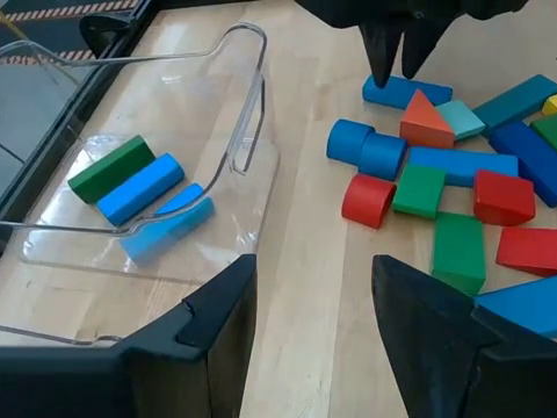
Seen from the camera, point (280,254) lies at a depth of 27.5 cm.
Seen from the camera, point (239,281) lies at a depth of 8.6 cm.
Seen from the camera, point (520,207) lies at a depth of 23.8 cm.
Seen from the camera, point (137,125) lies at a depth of 39.7 cm.
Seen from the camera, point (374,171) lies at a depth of 28.7 cm.
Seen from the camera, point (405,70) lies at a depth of 32.9 cm.
